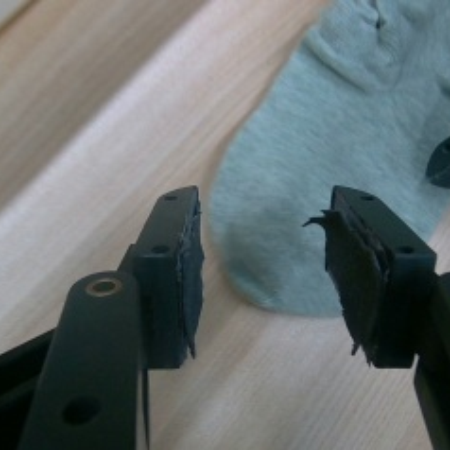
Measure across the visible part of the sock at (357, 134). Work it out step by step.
Physical size ≈ 7.8 cm
Edge pixels: (277, 80), (448, 197)
Size in pixels = √((448 - 277)² + (197 - 80)²) = 207 px
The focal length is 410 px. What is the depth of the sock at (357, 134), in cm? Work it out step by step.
Depth = focal length · physical size / size in pixels = 410 · 7.8 / 207 = 15.4 cm
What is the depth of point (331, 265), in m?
0.107
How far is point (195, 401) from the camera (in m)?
0.132
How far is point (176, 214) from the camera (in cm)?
9.4
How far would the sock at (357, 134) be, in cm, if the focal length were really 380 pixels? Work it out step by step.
Depth = focal length · physical size / size in pixels = 380 · 7.8 / 207 = 14.3 cm
